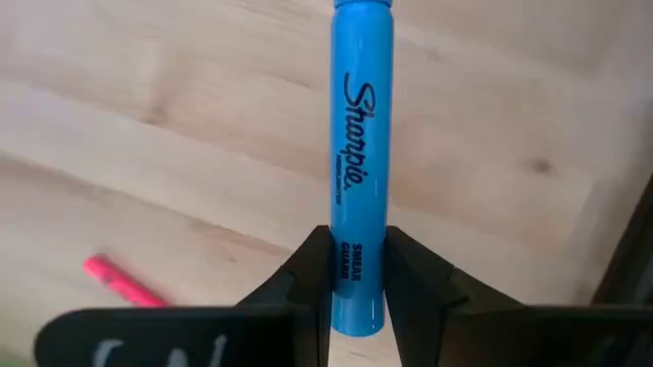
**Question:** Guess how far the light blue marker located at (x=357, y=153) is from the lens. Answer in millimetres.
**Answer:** 91 mm

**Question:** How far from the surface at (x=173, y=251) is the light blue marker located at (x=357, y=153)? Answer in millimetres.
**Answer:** 171 mm

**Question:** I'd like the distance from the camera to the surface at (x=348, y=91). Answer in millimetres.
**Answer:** 89 mm

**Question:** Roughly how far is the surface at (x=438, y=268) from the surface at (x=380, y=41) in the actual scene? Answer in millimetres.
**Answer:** 59 mm

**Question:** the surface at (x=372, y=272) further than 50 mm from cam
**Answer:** Yes

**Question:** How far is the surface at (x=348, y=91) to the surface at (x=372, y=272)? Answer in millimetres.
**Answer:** 52 mm

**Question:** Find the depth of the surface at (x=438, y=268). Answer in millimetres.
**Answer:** 74 mm

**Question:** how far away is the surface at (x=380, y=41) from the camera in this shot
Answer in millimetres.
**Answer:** 87 mm

